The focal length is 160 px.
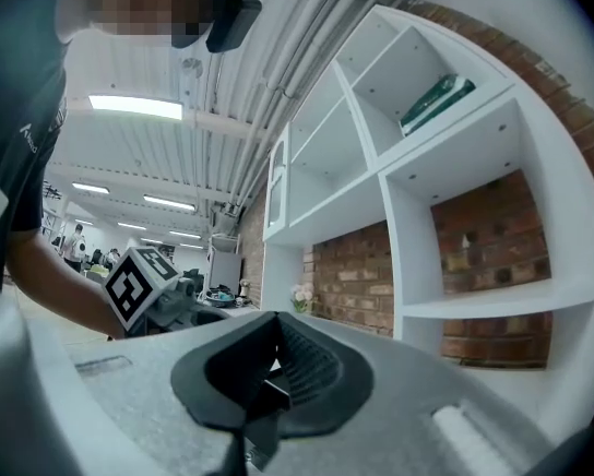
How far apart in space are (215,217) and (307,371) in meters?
4.41

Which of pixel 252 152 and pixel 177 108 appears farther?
pixel 252 152

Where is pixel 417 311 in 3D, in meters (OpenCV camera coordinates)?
(0.177, 0.108, 0.207)

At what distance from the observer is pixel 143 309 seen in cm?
11.8

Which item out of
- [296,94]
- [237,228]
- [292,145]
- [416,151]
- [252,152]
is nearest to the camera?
[416,151]

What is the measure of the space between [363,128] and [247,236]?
112.24 inches

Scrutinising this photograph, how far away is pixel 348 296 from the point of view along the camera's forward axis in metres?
0.73

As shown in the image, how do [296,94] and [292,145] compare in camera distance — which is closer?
[292,145]

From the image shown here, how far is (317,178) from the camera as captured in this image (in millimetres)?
807

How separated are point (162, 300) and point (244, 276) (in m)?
2.72

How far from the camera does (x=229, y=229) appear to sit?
4115mm

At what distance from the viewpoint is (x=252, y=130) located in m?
1.51

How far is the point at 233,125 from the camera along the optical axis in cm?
169.2

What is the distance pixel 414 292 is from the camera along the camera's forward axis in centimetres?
25.7

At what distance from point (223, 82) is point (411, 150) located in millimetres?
2072

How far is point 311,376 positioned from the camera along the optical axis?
7.6 centimetres

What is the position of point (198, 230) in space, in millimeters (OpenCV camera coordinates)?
(-2931, -186, 4386)

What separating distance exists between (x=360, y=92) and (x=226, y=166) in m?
2.76

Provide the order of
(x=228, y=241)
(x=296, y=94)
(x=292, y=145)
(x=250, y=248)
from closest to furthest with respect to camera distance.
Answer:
(x=292, y=145) < (x=296, y=94) < (x=250, y=248) < (x=228, y=241)

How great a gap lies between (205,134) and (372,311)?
106.22 inches

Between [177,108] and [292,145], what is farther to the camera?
[177,108]

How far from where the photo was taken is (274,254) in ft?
3.01

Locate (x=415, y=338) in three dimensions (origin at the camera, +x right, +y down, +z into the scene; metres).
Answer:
(0.208, 0.176, 0.236)
